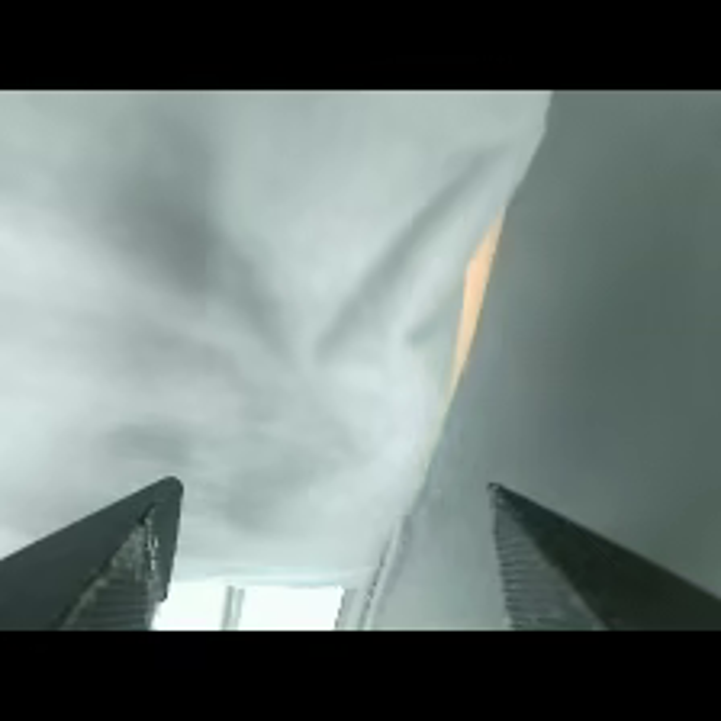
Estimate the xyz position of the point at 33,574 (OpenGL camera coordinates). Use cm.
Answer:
(-4.3, -2.6, -11.2)

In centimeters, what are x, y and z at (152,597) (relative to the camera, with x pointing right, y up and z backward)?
(-3.3, -4.0, -15.0)

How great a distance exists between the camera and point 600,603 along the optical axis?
114mm

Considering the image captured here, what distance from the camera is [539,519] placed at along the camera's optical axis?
0.14 metres

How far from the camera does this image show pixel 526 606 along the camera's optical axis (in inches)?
5.68

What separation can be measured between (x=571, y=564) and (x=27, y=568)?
0.289 feet

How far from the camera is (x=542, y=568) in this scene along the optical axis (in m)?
0.14

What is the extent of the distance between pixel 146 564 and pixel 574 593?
7.9cm

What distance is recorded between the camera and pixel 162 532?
0.501ft

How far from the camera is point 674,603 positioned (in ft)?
0.35

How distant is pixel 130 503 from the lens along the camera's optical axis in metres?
0.15

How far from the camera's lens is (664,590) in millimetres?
111

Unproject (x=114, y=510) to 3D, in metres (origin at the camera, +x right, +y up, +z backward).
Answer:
(-0.039, -0.021, -0.142)

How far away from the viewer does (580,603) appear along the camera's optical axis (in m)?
0.12
